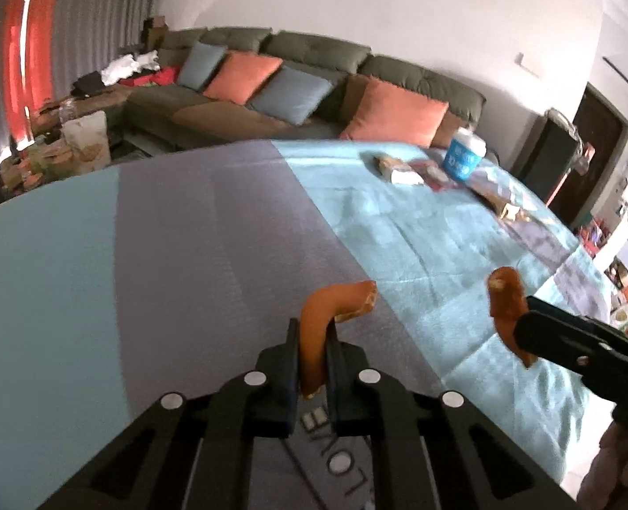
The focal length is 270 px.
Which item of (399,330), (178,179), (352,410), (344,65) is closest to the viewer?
(352,410)

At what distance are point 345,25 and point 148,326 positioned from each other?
6.442 ft

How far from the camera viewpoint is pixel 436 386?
0.14 m

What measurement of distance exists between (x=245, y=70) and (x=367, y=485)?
1873 millimetres

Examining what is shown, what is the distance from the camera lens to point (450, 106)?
1104 millimetres

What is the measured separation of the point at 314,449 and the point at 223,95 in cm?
179.4

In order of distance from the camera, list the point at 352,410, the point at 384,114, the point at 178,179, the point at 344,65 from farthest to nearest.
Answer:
the point at 344,65 > the point at 384,114 > the point at 178,179 > the point at 352,410

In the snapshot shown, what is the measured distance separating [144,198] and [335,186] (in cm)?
17.7

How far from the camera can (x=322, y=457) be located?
10.0cm

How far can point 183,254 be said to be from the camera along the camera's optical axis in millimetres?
163

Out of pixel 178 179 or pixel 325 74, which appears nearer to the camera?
pixel 178 179

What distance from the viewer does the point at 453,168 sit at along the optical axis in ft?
1.22

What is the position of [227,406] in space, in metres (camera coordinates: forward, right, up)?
(0.064, -0.024, -0.042)

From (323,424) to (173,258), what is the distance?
132mm

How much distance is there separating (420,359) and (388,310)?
4.0cm

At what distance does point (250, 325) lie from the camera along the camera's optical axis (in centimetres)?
14.3

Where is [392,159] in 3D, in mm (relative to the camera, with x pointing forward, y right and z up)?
(327, 101, 124)

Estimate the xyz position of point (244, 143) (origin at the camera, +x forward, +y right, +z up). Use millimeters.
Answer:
(277, -77, 124)

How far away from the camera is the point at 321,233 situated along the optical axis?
8.31 inches

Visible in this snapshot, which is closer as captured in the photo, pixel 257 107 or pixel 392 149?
pixel 392 149

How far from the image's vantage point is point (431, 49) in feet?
3.78

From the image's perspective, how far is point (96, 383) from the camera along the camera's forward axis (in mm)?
92
